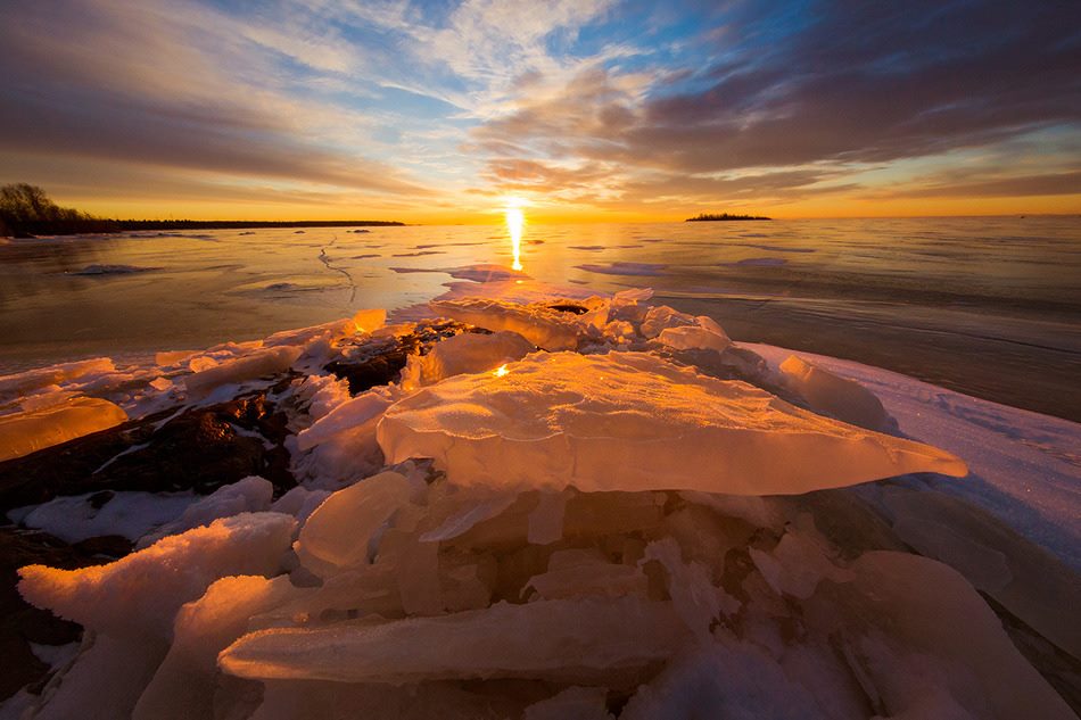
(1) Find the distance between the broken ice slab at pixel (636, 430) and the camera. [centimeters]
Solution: That's 80.3 centimeters.
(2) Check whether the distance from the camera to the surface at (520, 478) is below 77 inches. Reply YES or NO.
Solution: YES.
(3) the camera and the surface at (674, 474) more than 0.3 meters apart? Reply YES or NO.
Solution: YES.
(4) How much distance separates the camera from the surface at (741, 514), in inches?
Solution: About 32.6 inches.
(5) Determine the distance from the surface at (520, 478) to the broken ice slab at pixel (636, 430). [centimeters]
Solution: Best guess: 21.0 centimeters.
